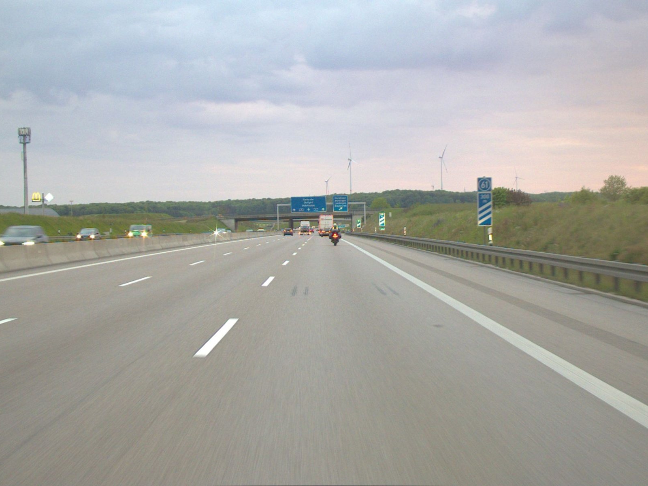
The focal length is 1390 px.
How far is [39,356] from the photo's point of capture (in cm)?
1549

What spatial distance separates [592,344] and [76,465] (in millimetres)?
9826

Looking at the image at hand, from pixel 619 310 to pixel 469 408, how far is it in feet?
42.7

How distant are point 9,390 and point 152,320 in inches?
343

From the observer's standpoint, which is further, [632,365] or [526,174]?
[526,174]

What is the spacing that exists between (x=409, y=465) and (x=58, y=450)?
7.60 ft

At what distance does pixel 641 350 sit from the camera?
16243 millimetres

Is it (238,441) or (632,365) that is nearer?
(238,441)

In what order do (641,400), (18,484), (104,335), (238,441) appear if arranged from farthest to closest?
(104,335) → (641,400) → (238,441) → (18,484)

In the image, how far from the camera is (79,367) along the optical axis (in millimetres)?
14285

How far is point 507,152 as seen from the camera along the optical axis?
62036mm

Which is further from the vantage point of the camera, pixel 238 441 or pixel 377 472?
pixel 238 441

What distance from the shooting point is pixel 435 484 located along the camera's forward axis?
7970mm

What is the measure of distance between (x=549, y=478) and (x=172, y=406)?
13.0 ft

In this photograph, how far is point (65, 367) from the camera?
14.3m

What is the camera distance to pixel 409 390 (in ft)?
40.9

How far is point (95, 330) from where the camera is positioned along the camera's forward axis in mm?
19131

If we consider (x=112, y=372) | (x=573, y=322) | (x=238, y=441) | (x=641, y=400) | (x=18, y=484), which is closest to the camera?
(x=18, y=484)

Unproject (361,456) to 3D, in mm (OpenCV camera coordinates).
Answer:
(238, 1357, 8875)

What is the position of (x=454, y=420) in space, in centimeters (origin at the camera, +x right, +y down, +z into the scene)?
(98, 133, 1049)

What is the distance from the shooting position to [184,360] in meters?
14.9

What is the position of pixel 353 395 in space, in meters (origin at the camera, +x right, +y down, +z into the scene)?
(0.26, 1.31, 12.03)

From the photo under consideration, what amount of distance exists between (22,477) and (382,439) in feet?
8.52
